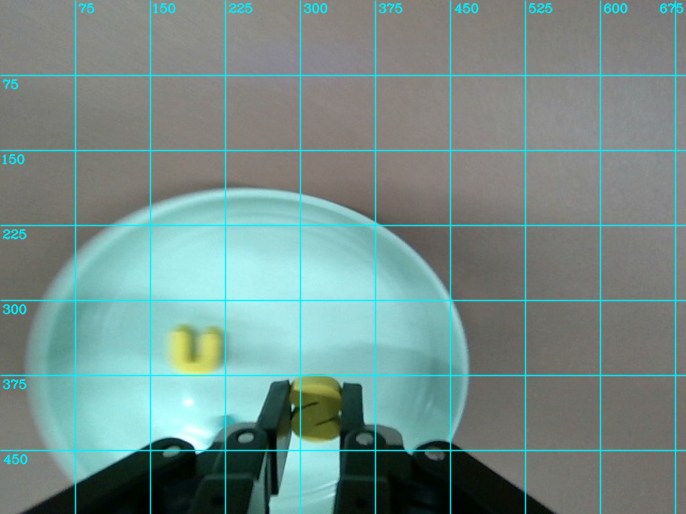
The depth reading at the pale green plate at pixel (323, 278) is 20.0 centimeters.
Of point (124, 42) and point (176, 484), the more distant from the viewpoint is point (124, 42).
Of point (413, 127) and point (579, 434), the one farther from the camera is point (579, 434).
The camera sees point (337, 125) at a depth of 18.5 centimeters.
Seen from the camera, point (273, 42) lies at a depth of 17.2 centimeters.
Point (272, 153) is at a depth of 18.6 centimeters.
